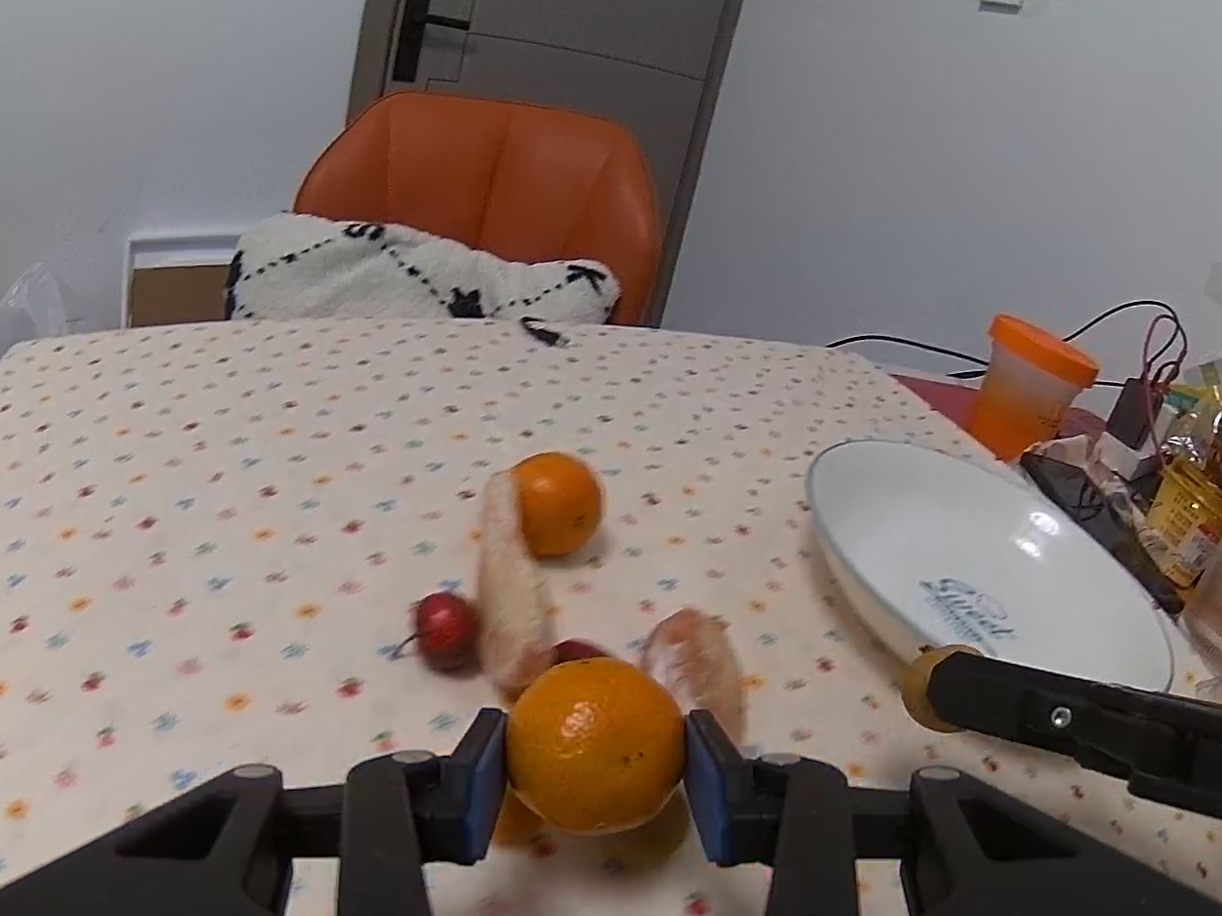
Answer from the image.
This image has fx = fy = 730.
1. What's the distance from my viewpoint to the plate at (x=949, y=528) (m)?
0.374 metres
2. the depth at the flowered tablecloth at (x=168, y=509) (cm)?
27.1 centimetres
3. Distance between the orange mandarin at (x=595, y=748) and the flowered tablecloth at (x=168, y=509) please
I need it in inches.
9.3 inches
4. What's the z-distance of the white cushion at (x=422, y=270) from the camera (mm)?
795 millimetres
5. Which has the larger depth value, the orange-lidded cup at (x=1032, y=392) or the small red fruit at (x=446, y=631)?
the orange-lidded cup
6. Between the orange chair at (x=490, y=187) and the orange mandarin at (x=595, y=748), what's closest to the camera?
the orange mandarin
